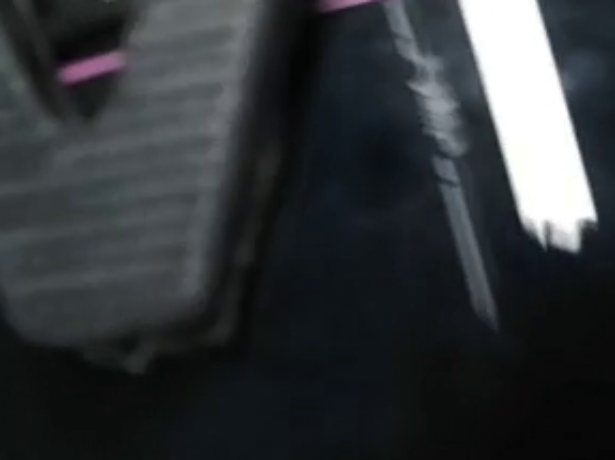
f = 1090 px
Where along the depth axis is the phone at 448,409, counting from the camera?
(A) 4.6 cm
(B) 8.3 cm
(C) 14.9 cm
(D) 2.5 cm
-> (B)
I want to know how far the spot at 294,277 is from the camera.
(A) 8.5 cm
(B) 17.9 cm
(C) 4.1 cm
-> (A)
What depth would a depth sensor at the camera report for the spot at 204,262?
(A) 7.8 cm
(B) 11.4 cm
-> (A)
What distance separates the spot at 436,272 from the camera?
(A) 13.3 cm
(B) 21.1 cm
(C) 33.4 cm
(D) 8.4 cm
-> (D)
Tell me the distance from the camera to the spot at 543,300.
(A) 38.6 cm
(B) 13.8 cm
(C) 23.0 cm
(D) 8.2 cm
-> (D)
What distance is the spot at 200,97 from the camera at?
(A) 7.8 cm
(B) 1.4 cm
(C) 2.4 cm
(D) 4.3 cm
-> (A)
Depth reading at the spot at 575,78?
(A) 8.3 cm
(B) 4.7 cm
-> (A)
